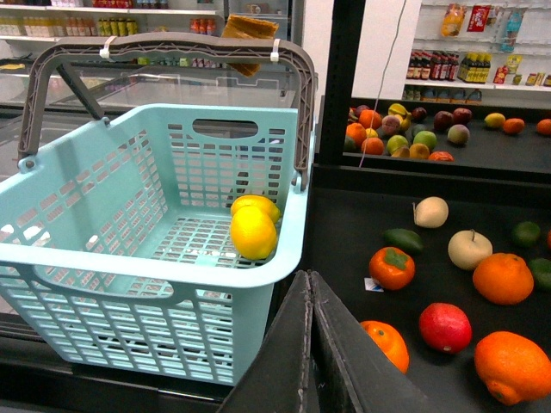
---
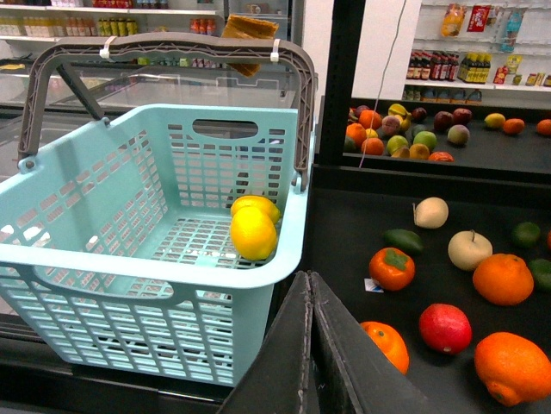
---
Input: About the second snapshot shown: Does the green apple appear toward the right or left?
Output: right
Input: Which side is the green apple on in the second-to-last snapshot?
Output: right
